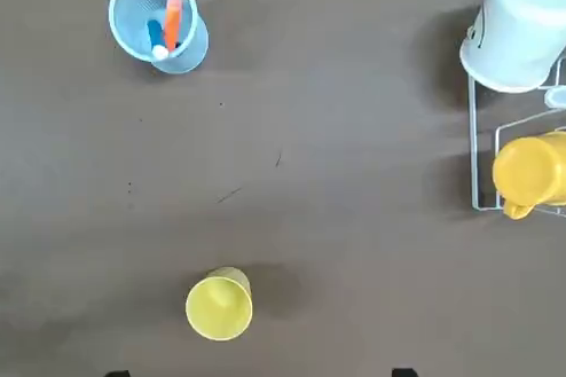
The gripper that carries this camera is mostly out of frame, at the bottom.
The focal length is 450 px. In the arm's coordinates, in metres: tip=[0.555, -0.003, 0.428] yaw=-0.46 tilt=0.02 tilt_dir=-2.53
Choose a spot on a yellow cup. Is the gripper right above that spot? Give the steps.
Yellow cup: at (218, 304)
Where the gripper would land: (288, 214)
Gap right in the picture: about -0.090 m
Gap up in the picture: about -0.113 m
Picture right, in the arm's axes = (cos(yaw), sin(yaw)) = (cos(-0.46), sin(-0.46)) = (0.896, -0.444)
Picture up, in the arm's axes = (-sin(yaw), cos(yaw)) = (0.444, 0.896)
Move = gap right * picture right + gap up * picture up = -0.090 * (0.896, -0.444) + (-0.113) * (0.444, 0.896) = (-0.131, -0.061) m
Target = tip + move = (0.555, -0.003) + (-0.131, -0.061) = (0.424, -0.064) m
Distance to move = sqrt((-0.131)^2 + (-0.061)^2) = 0.145 m
Lined up (within 0.02 m)? 0.145 >= 0.02, so no
